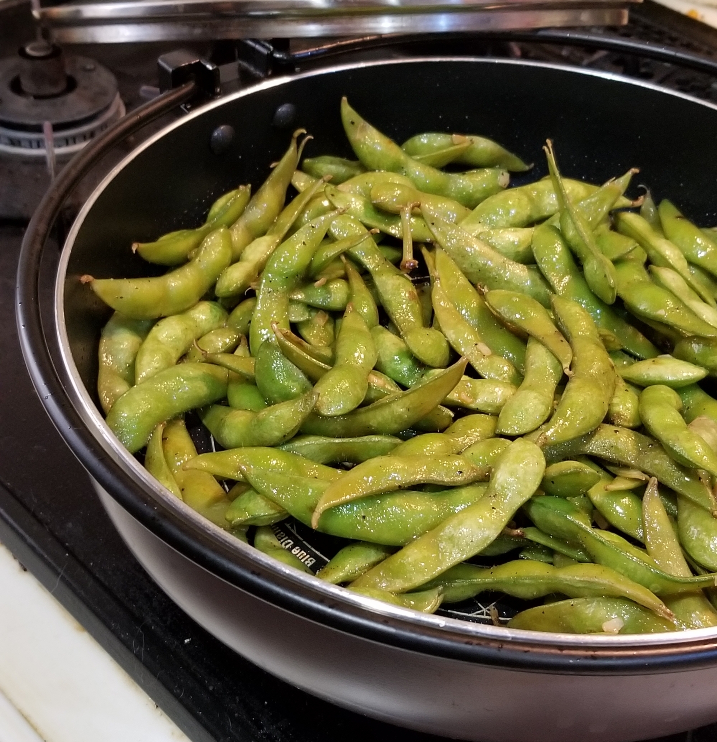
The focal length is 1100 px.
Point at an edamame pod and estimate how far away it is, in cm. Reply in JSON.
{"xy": [169, 283], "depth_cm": 36.7}
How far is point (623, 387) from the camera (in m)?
0.35
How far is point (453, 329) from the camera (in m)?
0.36
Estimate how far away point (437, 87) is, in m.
0.44
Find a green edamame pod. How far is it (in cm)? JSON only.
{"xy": [546, 583], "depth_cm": 30.3}
